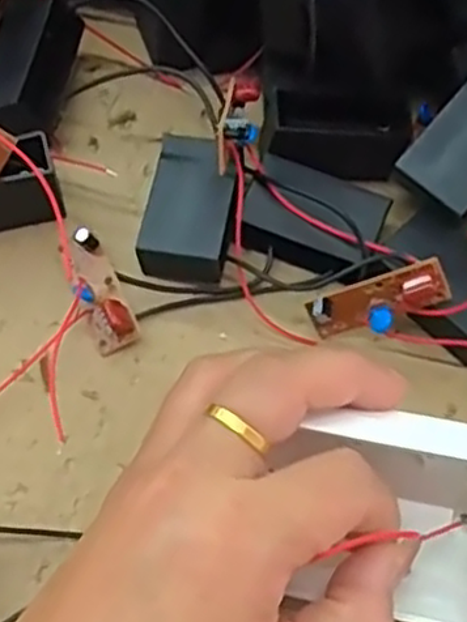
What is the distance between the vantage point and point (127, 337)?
271mm

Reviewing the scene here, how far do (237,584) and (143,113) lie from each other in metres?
0.198

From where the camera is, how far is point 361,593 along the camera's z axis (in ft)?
0.669

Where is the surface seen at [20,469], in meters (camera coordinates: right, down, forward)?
(-0.068, 0.051, 0.256)

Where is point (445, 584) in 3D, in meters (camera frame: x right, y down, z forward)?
(0.062, 0.080, 0.236)

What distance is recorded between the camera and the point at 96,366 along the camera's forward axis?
0.889ft

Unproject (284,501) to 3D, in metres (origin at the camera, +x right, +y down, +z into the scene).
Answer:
(0.012, 0.045, 0.189)

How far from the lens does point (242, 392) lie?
202 millimetres

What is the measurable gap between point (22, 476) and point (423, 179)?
0.163m

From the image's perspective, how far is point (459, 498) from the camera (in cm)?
23.6

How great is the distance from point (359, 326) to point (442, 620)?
96 mm

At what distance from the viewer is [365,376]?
0.220 metres

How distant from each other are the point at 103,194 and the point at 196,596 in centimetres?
16.9

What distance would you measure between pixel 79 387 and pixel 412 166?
13.2cm

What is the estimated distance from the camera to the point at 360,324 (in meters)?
0.274

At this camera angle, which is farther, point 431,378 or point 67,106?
point 67,106

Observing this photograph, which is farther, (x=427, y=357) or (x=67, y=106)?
(x=67, y=106)

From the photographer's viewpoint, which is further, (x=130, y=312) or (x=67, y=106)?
(x=67, y=106)

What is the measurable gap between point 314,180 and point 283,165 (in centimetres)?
1.2

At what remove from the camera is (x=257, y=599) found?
0.180 m

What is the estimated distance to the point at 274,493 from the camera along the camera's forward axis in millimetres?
189
